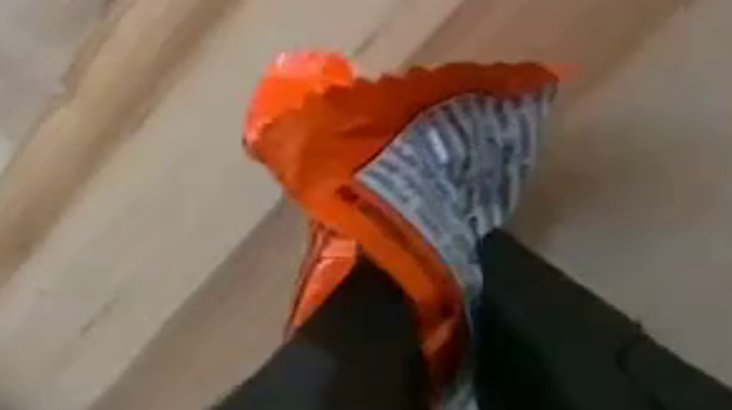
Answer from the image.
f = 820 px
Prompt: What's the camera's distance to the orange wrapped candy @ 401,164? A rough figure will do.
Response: 10 cm

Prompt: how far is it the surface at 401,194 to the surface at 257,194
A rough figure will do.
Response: 5 cm

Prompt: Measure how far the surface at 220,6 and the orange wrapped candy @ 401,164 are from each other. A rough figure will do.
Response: 5 cm

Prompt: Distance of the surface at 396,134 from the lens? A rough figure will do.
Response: 10 cm

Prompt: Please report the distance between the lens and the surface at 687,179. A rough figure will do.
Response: 11 cm

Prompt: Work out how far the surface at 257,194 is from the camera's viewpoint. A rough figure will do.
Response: 14 cm

